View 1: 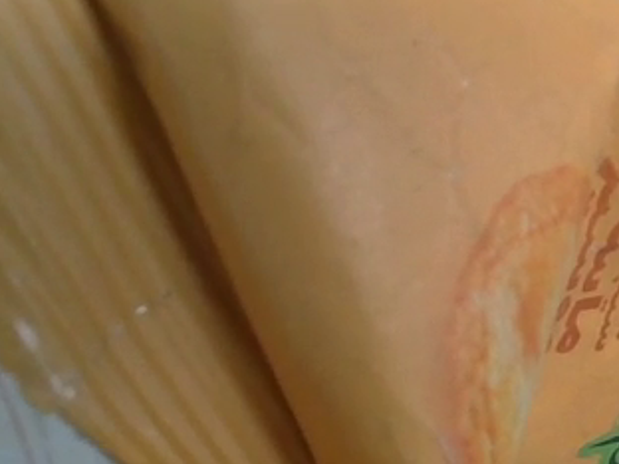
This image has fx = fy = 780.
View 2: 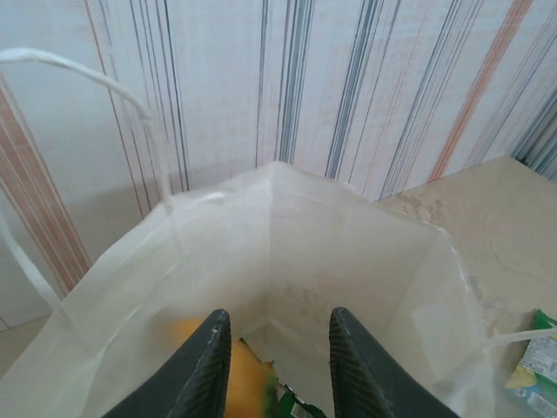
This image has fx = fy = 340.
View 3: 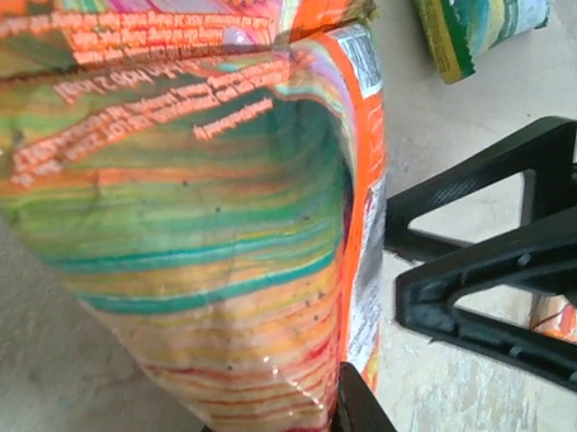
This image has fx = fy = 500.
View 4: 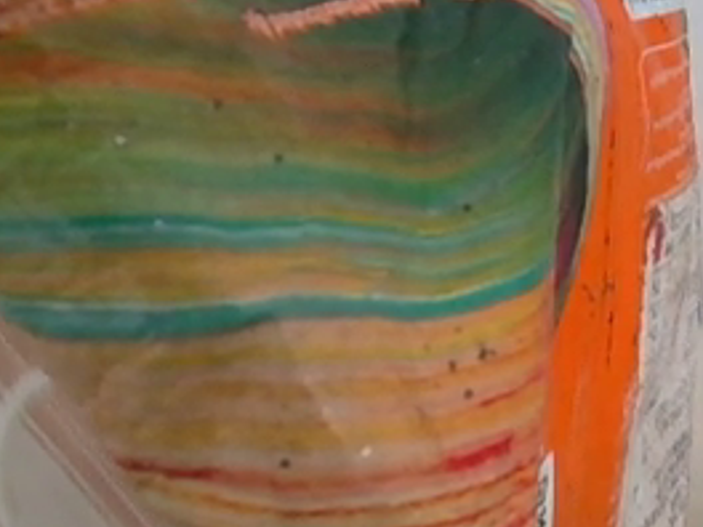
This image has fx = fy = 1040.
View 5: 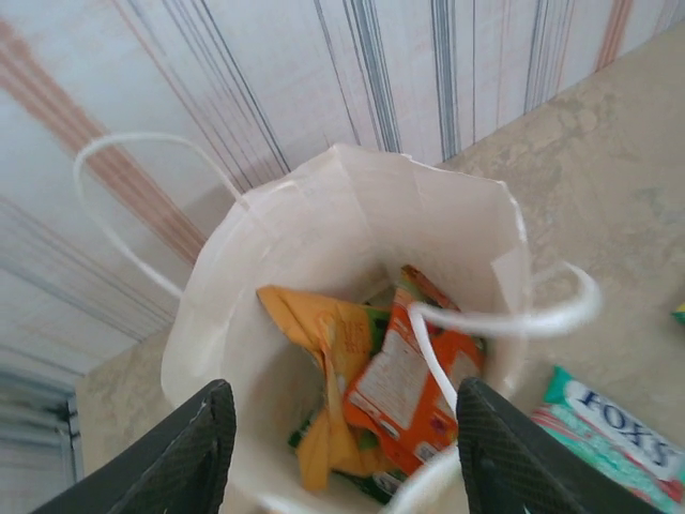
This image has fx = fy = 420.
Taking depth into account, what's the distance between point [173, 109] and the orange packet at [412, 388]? 12.5 inches
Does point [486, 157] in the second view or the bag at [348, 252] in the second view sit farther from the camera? point [486, 157] in the second view
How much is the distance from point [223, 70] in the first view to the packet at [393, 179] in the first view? 0.7 inches
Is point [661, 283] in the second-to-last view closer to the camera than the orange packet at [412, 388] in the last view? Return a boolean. true
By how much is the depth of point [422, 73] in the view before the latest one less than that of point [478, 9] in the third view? 6.7 inches
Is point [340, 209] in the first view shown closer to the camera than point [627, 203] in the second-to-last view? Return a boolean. true
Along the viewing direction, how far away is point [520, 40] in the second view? 19.9 inches
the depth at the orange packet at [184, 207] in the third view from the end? 2.4 inches
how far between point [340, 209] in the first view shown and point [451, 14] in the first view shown 0.9 inches
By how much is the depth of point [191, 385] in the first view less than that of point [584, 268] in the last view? 15.4 inches
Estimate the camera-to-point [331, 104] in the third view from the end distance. 3.3 inches
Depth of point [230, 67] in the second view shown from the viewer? 12.6 inches
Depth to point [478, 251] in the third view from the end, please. 4.7 inches
